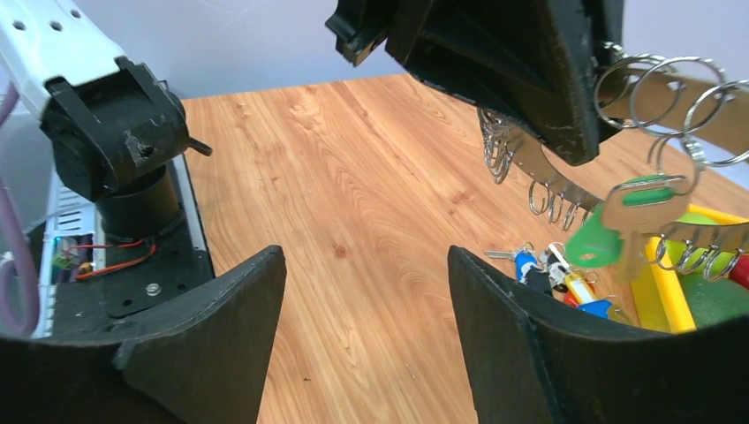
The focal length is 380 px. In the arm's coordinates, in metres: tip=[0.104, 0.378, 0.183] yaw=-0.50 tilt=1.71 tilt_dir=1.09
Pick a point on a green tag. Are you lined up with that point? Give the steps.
Green tag: pixel (593, 243)
Going straight down, the gripper lands at: (337, 417)
Offset right in the image ≈ 0.083 m
Offset up in the image ≈ -0.007 m (as if seen from straight overhead; perspective puts the point's pixel above the landing spot)
Image right, in the arm's axes = (cos(yaw), sin(yaw)) = (cos(-0.50), sin(-0.50)) = (0.878, -0.479)
Image up, in the arm's axes = (-sin(yaw), cos(yaw)) = (0.479, 0.878)
Move = offset right × image right + offset up × image up = 0.083 × (0.878, -0.479) + (-0.007) × (0.479, 0.878) = (0.070, -0.046) m
Target = tip + move = (0.104, 0.378) + (0.070, -0.046) = (0.174, 0.332) m
Distance to move = √(0.070² + (-0.046)²) = 0.084 m
Lined up (within 0.02 m)? 0.084 ≥ 0.02, so no
